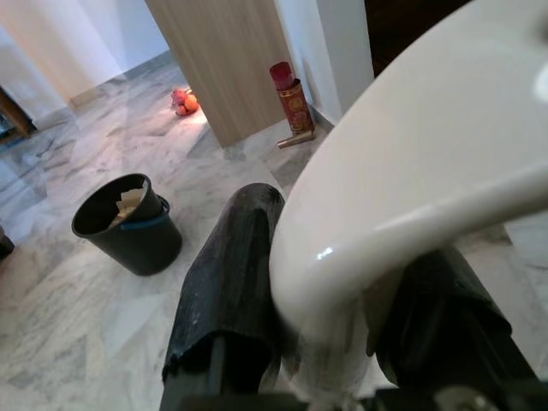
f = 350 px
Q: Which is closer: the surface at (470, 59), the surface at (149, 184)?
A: The surface at (470, 59).
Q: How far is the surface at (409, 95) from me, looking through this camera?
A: 7.2 centimetres.
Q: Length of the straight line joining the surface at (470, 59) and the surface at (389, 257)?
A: 4.1 centimetres.
